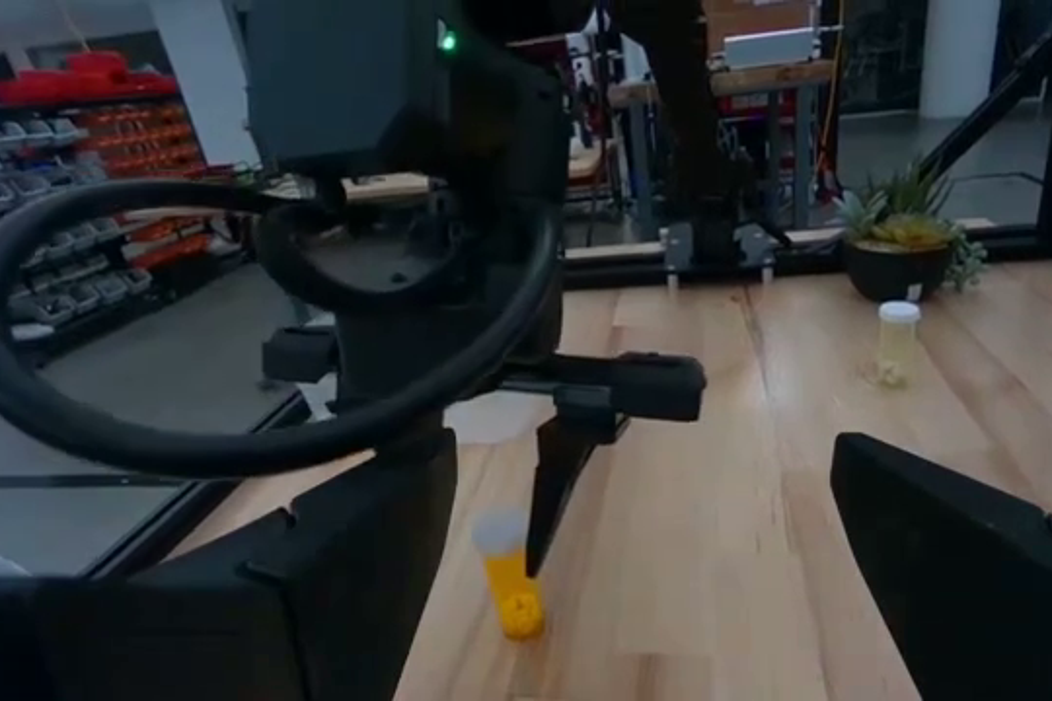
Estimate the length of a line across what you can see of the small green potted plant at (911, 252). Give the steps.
Physical span ≈ 12.5 cm
Endpoints: (880, 181), (930, 295)
Apparent span = sqrt((930 - 880)^2 + (295 - 181)^2) = 124 px
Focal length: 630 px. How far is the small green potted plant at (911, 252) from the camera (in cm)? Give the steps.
Distance from the camera = focal length * physical span / apparent span = 630 * 12.5 / 124 = 63.5 cm
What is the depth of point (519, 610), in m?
0.301
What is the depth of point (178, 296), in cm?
410.0
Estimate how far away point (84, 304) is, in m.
3.518
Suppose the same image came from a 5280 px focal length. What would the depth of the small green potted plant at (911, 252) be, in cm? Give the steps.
Distance from the camera = focal length * physical span / apparent span = 5280 * 12.5 / 124 = 532.3 cm
